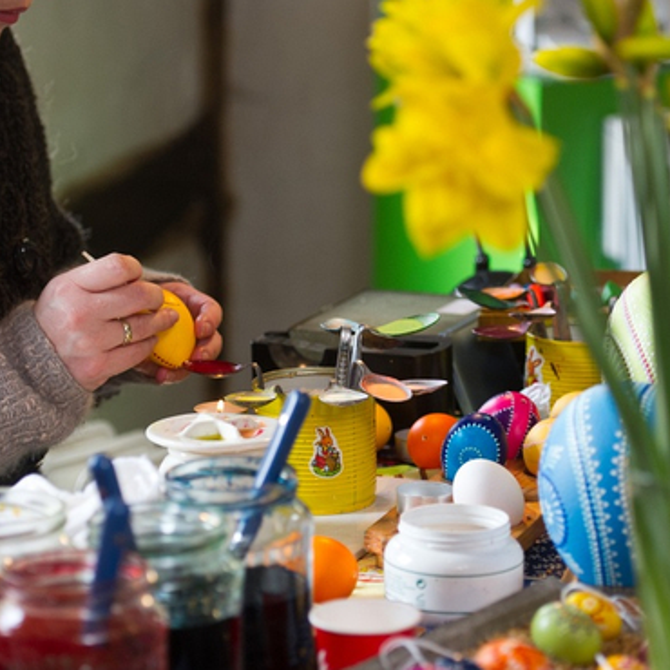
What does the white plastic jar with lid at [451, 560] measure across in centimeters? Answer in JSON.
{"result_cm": 8.1}
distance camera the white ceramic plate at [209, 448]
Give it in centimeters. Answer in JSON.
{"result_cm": 128.0}
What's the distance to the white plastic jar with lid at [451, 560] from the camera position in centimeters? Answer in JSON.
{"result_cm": 117.7}
